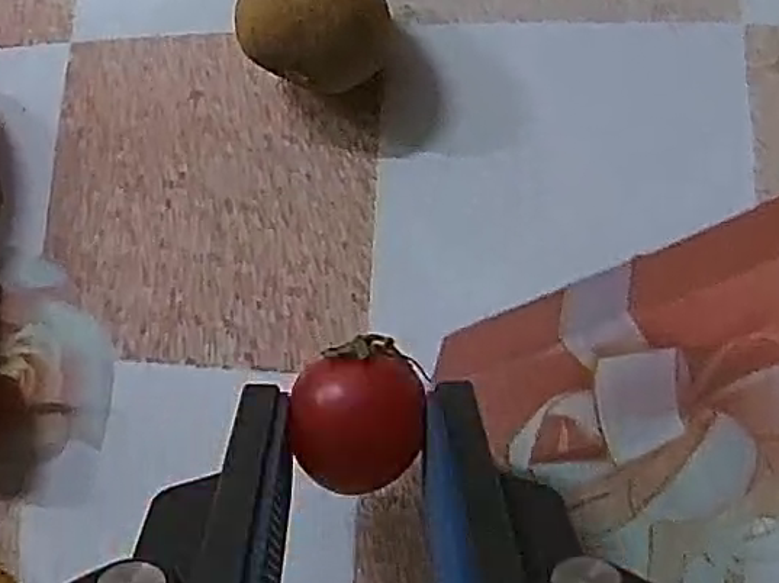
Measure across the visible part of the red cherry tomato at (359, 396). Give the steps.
Real size: about 2.3 cm
Edge pixels: (353, 497), (363, 335)
Apparent size = sqrt((363 - 353)^2 + (497 - 335)^2) = 162 px
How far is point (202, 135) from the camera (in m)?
0.166
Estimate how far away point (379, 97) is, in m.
0.160
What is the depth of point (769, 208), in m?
0.140
